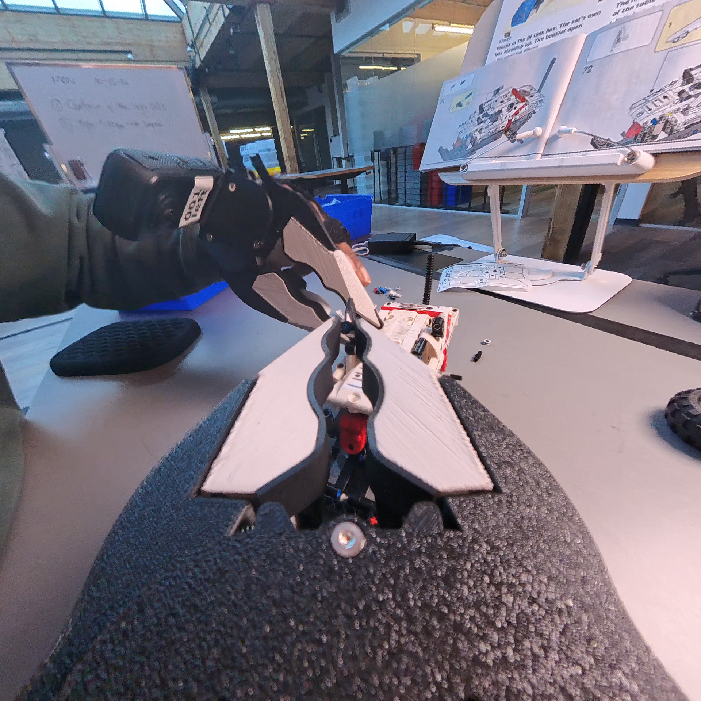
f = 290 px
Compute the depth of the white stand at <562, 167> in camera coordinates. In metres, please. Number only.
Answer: 0.338
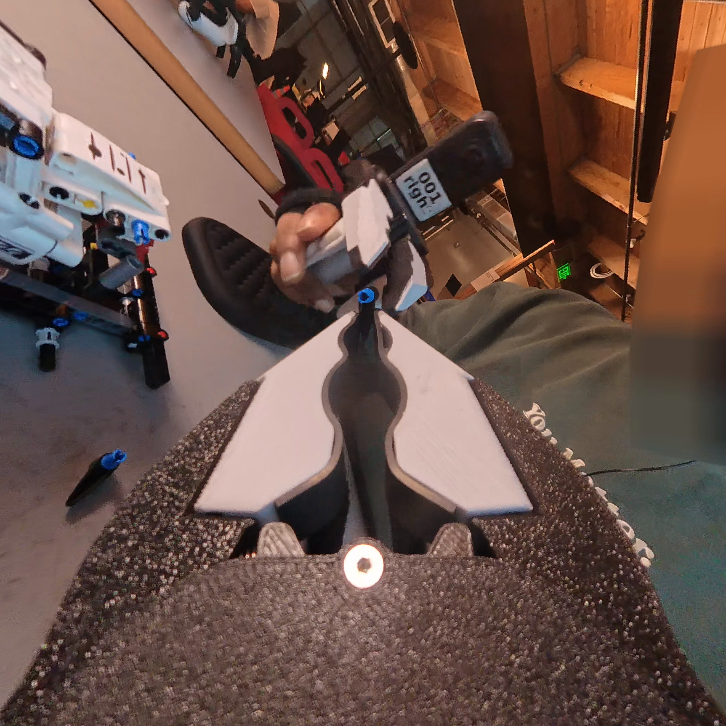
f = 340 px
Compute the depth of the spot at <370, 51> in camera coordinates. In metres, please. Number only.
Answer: 4.813
